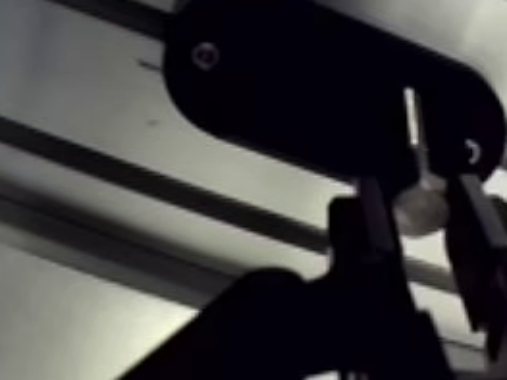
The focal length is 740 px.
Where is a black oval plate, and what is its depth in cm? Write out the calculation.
Position in the image: (284, 81)
Edge pixels: (164, 33), (504, 153)
Size in pixels = √((504 - 164)² + (153 - 33)²) = 361 px
Actual size ≈ 10.5 cm
Distance = focal length × actual size / size in pixels = 740 × 10.5 / 361 = 21.5 cm
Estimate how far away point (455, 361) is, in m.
0.258
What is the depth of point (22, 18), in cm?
20.5
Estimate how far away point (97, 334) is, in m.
0.238
